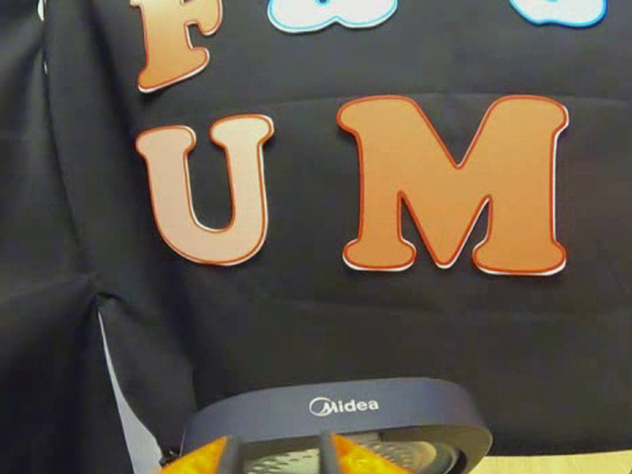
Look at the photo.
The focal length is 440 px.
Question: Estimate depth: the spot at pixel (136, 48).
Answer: ~0.835 m

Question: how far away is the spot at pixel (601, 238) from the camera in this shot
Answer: ~0.583 m

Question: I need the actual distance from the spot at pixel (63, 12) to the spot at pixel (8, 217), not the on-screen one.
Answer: ~0.644 m

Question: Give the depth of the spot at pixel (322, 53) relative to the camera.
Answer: ~0.697 m

